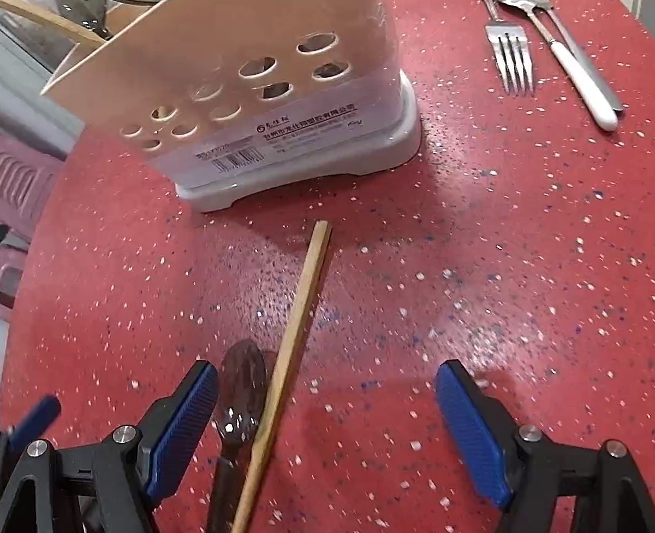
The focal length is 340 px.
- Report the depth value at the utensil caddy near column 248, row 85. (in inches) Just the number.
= 4.6
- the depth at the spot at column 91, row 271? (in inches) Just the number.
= 9.7
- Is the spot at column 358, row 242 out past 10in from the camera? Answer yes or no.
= no
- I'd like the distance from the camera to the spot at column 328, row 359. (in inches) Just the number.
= 5.8
